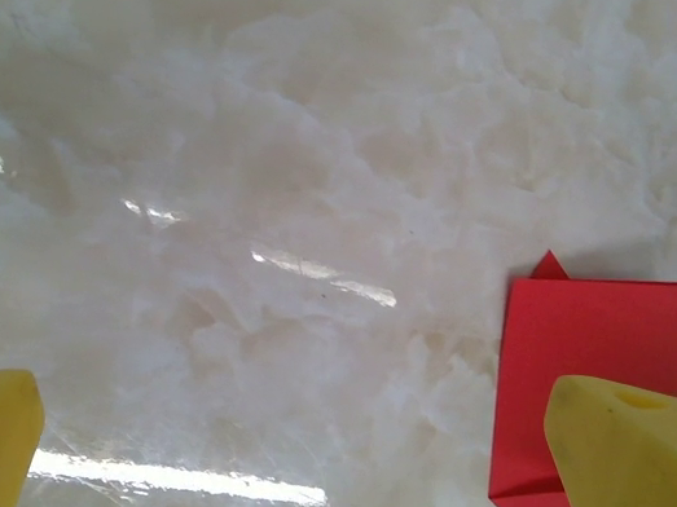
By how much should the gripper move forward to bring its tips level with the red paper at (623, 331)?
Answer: 10.2cm.
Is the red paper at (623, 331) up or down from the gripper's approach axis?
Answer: Down.
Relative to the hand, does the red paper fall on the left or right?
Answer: Right.
